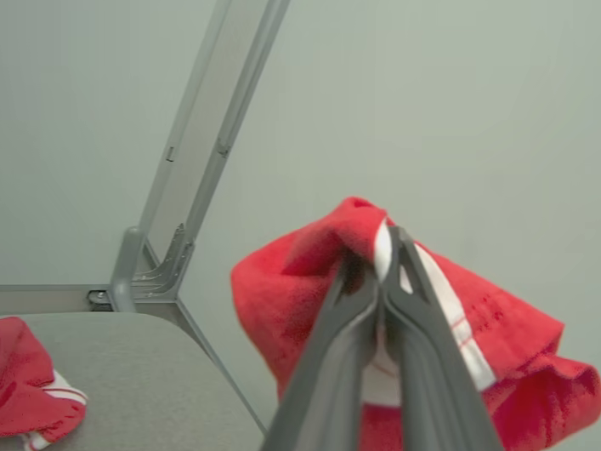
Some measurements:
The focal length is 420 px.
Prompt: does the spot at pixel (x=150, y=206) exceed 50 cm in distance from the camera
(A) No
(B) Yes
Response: B

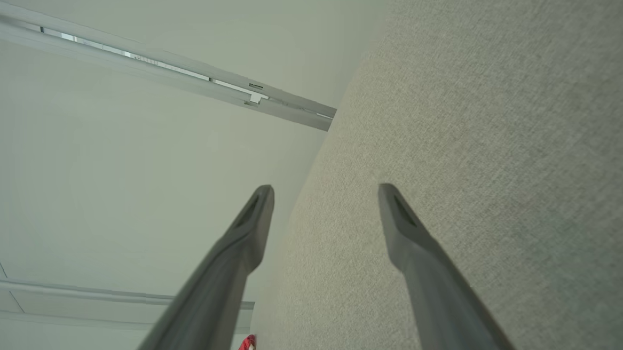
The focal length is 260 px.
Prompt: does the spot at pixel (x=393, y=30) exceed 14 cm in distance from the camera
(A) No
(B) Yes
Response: B

